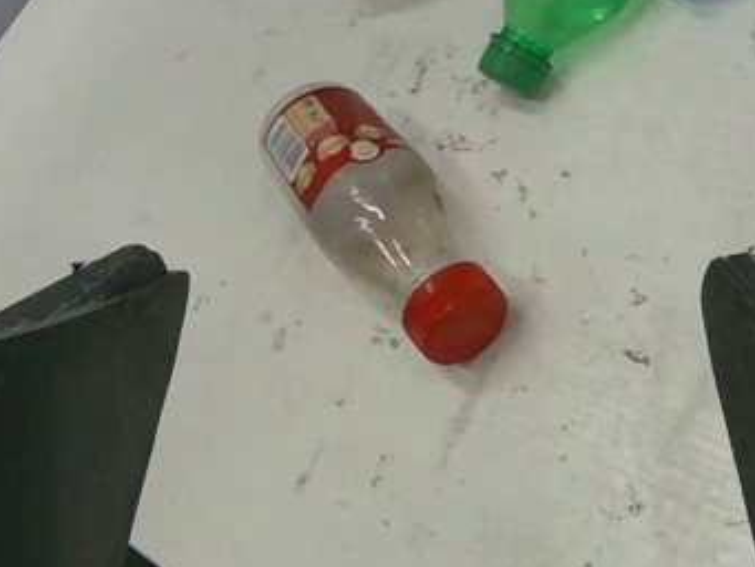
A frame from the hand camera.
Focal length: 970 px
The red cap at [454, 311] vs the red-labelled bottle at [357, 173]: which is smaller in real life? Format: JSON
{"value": "red cap"}
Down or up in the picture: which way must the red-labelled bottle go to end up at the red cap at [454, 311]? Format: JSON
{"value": "down"}
